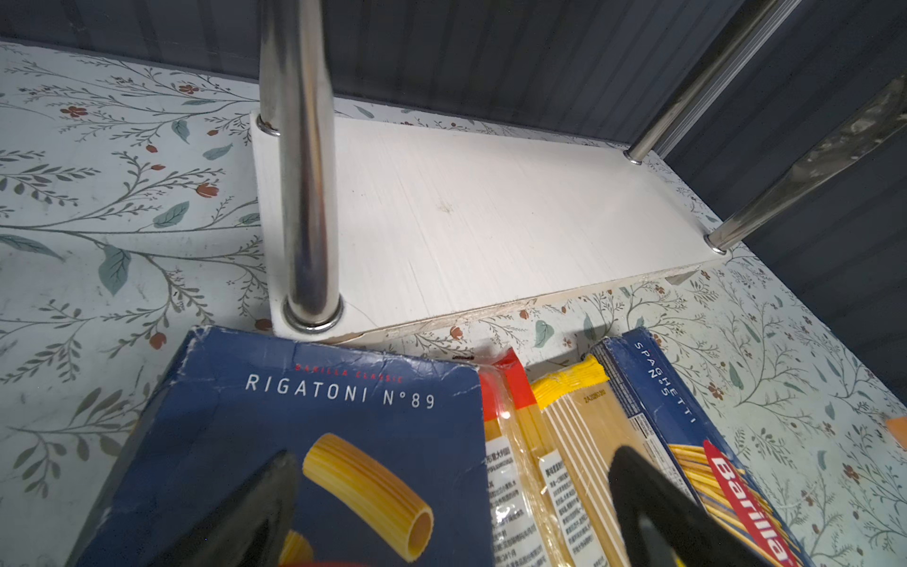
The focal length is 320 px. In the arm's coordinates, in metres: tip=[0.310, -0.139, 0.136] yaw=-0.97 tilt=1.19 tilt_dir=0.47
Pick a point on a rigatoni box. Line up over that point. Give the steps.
Rigatoni box: at (294, 407)
Spot straight below the gripper: (408, 501)
Error right in the image ≈ -0.055 m
Error up in the image ≈ 0.031 m
Image right, in the arm's axes = (cos(yaw), sin(yaw)) = (cos(-0.97), sin(-0.97)) = (0.565, -0.825)
Image up, in the arm's axes = (-sin(yaw), cos(yaw)) = (0.825, 0.565)
Move = error right × image right + error up × image up = -0.055 × (0.565, -0.825) + 0.031 × (0.825, 0.565) = (-0.006, 0.063) m
New position = tip + move = (0.310, -0.139) + (-0.006, 0.063) = (0.304, -0.076) m
Length of the move = √((-0.006)² + 0.063²) = 0.063 m
Lined up already (within 0.02 m)? 0.063 ≥ 0.02, so no
